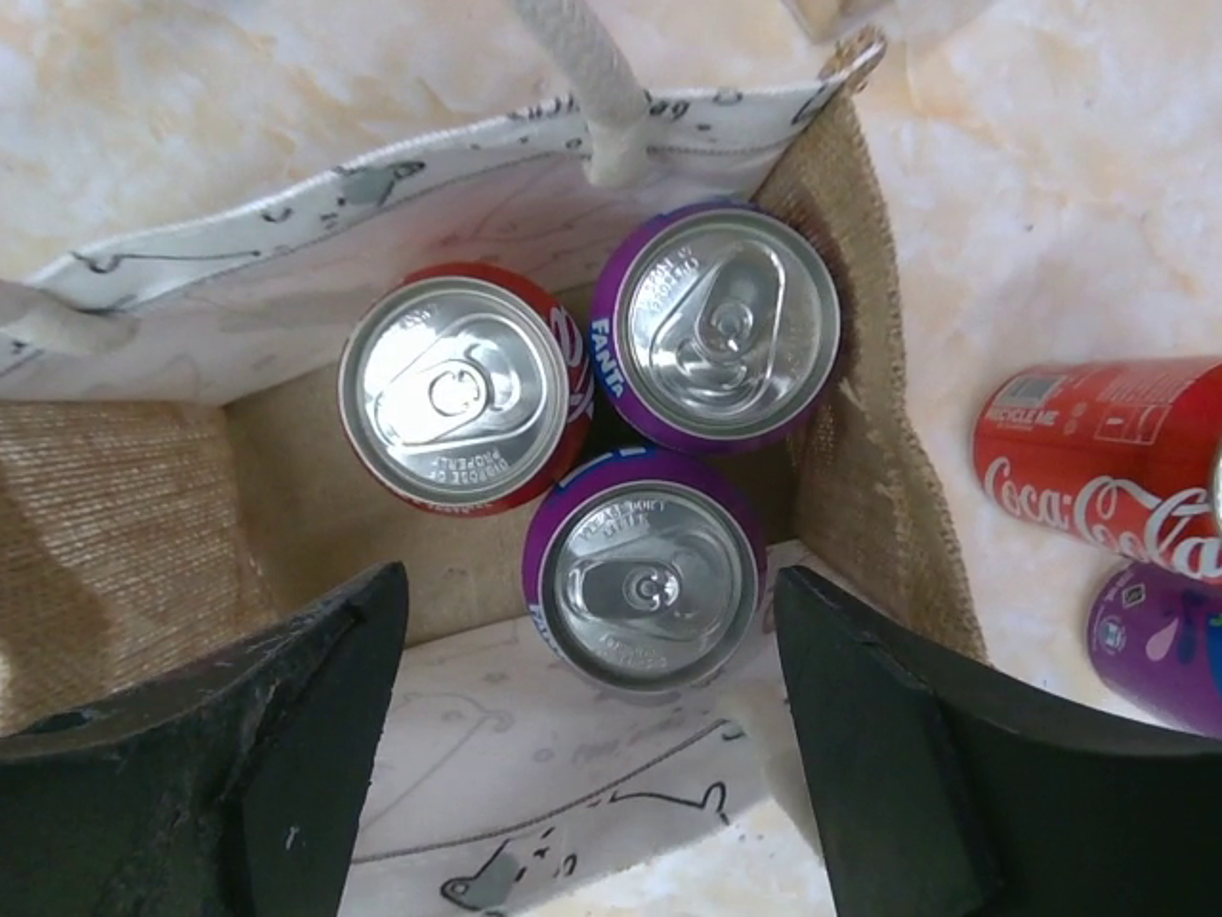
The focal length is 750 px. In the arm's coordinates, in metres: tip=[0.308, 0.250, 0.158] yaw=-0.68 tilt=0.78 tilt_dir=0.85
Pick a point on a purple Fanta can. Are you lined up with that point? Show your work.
Purple Fanta can: at (642, 562)
Going straight down, the gripper lands at: (587, 533)
Offset right in the picture ≈ 0.013 m
Offset up in the picture ≈ -0.006 m
Picture right, in the arm's axes = (cos(yaw), sin(yaw)) = (cos(-0.68), sin(-0.68)) = (0.778, -0.629)
Picture up, in the arm's axes = (-sin(yaw), cos(yaw)) = (0.629, 0.778)
Move = offset right · picture right + offset up · picture up = 0.013 · (0.778, -0.629) + (-0.006) · (0.629, 0.778) = (0.006, -0.013) m
New position = tip + move = (0.308, 0.250) + (0.006, -0.013) = (0.314, 0.237) m
Distance to move = √(0.006² + (-0.013)²) = 0.014 m
Lined up (within 0.02 m)? 0.014 < 0.02, so yes
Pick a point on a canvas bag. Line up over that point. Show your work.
Canvas bag: at (155, 505)
Going straight down, the gripper lands at: (587, 533)
Offset right in the picture ≈ -0.122 m
Offset up in the picture ≈ 0.002 m
Picture right, in the arm's axes = (cos(yaw), sin(yaw)) = (cos(-0.68), sin(-0.68)) = (0.778, -0.629)
Picture up, in the arm's axes = (-sin(yaw), cos(yaw)) = (0.629, 0.778)
Move = offset right · picture right + offset up · picture up = -0.122 · (0.778, -0.629) + 0.002 · (0.629, 0.778) = (-0.094, 0.078) m
New position = tip + move = (0.308, 0.250) + (-0.094, 0.078) = (0.214, 0.328) m
Distance to move = √((-0.094)² + 0.078²) = 0.122 m
Lined up already (within 0.02 m)? 0.122 ≥ 0.02, so no
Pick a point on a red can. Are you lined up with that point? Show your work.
Red can: at (1096, 453)
Going straight down, the gripper lands at: (587, 533)
Offset right in the picture ≈ 0.151 m
Offset up in the picture ≈ 0.019 m
Picture right, in the arm's axes = (cos(yaw), sin(yaw)) = (cos(-0.68), sin(-0.68)) = (0.778, -0.629)
Picture up, in the arm's axes = (-sin(yaw), cos(yaw)) = (0.629, 0.778)
Move = offset right · picture right + offset up · picture up = 0.151 · (0.778, -0.629) + 0.019 · (0.629, 0.778) = (0.129, -0.080) m
New position = tip + move = (0.308, 0.250) + (0.129, -0.080) = (0.437, 0.170) m
Distance to move = √(0.129² + (-0.080)²) = 0.152 m
Lined up (within 0.02 m)? 0.152 ≥ 0.02, so no
